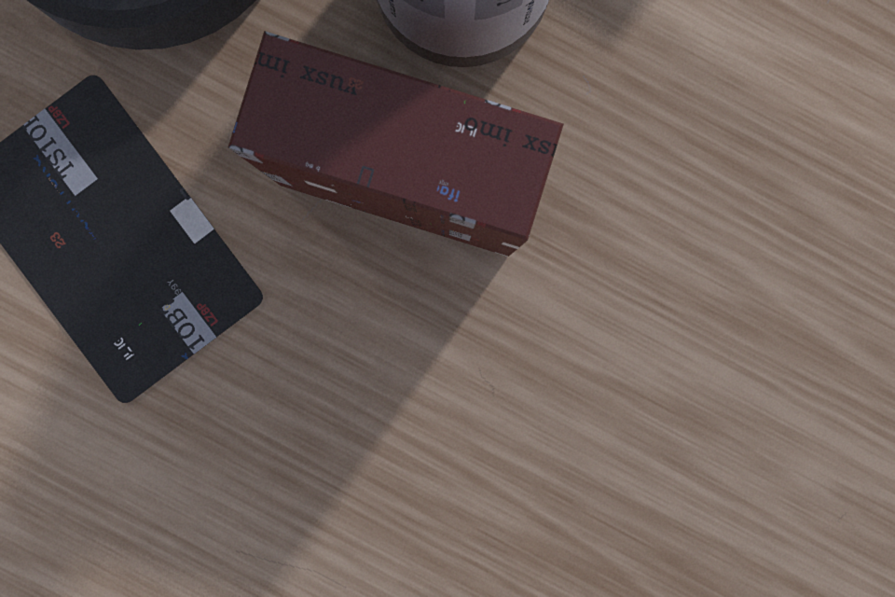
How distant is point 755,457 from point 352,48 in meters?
0.17

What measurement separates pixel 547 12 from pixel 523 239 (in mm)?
114

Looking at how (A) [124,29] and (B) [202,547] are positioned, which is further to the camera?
(B) [202,547]

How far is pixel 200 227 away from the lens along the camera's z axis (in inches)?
14.04

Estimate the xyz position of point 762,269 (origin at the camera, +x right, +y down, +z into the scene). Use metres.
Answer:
(0.095, -0.009, 0.357)

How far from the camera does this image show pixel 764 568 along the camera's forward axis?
357 millimetres

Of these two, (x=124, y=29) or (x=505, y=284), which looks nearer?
(x=124, y=29)

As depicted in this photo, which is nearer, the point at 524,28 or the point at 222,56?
the point at 524,28

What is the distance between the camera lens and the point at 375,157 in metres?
0.27

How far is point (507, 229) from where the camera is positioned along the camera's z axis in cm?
27.0

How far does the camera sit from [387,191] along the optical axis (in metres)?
0.27

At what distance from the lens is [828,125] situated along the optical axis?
358 millimetres

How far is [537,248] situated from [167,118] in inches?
4.66

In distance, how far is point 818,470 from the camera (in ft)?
1.17

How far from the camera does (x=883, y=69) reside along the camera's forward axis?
35.8 centimetres

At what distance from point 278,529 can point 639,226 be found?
14.2 cm

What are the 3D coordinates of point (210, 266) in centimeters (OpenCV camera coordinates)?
(-7.1, -1.0, 35.6)
